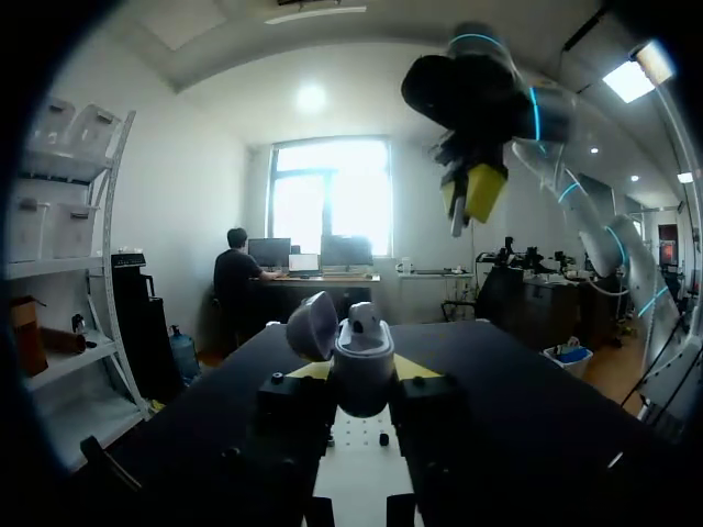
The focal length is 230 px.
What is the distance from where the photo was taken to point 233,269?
1.83 metres

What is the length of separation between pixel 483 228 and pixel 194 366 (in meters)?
3.39

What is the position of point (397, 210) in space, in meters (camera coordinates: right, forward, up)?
(0.429, 2.750, 0.715)

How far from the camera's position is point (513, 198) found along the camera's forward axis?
2556mm

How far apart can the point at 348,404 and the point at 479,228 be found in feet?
10.03

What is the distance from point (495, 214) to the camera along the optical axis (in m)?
2.63

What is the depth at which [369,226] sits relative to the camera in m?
2.81

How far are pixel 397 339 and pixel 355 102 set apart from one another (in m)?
2.40

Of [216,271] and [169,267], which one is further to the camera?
[216,271]

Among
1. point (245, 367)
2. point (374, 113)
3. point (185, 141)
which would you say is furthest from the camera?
point (374, 113)

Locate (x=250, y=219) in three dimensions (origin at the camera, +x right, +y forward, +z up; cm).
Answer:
(-150.6, 283.7, 67.3)

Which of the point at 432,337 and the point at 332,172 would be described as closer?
the point at 432,337

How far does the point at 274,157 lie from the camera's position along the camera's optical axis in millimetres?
2799

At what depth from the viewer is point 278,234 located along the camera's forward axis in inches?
114.34

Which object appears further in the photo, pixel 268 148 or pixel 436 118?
pixel 268 148

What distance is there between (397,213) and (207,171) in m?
2.27

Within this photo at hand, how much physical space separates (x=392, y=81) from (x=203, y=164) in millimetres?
2046

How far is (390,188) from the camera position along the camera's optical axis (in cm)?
273.0

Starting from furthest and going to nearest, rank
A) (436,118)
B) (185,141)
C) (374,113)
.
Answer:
(374,113)
(185,141)
(436,118)

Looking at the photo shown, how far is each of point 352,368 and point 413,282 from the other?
8.247 ft

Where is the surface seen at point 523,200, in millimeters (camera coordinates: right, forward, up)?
(2234, 2535, 946)

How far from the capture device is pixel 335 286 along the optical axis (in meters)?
2.06

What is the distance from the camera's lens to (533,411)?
20.6cm
